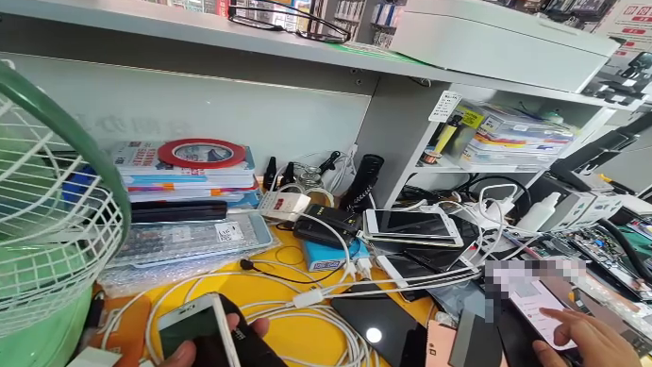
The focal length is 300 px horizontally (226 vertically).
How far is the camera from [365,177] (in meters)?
0.50

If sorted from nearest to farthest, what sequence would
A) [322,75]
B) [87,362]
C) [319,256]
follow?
[87,362] → [319,256] → [322,75]

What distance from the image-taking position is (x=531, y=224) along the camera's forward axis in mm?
586

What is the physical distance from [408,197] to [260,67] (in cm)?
42.7

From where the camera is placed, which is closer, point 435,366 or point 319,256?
point 435,366

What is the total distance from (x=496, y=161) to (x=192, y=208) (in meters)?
0.50

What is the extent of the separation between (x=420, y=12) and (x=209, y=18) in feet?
0.79

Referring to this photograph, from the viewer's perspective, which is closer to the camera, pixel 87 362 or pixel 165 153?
pixel 87 362

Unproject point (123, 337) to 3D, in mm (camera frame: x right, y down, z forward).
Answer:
(-204, 209, 322)

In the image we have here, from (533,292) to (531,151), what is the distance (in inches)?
11.73

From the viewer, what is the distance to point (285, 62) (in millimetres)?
452

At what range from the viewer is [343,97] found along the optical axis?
52.9 cm

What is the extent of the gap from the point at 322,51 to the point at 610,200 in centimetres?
71.1

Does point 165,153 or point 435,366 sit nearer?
point 435,366

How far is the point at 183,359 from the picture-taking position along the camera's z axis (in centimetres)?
20.3

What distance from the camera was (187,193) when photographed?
468mm

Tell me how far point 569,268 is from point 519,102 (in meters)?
0.39

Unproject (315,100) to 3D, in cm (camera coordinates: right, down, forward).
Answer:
(-1.5, -18.4, 51.6)

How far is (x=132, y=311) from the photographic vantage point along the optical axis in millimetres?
348

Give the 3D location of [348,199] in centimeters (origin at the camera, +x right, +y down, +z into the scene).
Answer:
(4.3, 3.8, 53.4)

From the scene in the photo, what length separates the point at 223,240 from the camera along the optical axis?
0.41 metres

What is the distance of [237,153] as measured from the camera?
1.602 ft

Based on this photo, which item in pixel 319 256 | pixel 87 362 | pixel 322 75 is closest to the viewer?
pixel 87 362
